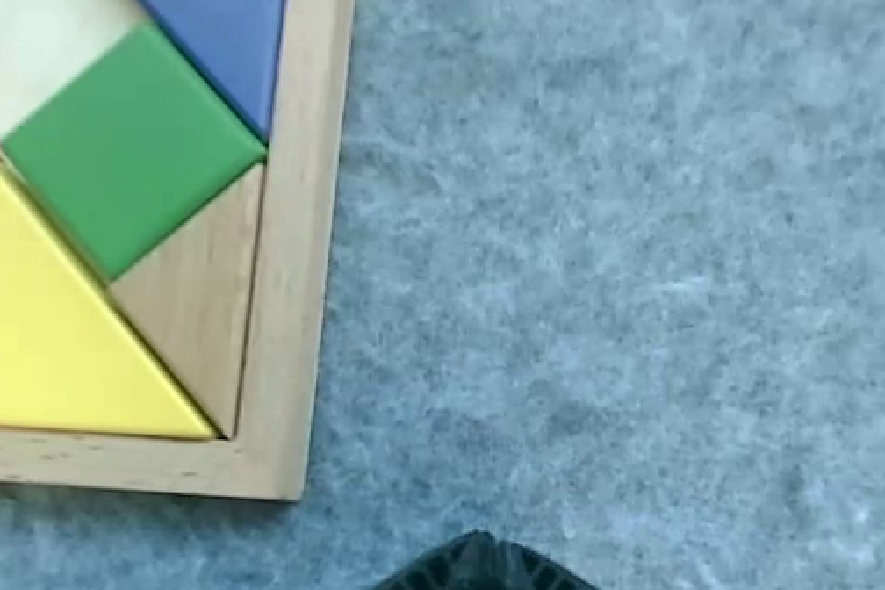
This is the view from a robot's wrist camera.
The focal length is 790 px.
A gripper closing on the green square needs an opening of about 3.4 centimeters.
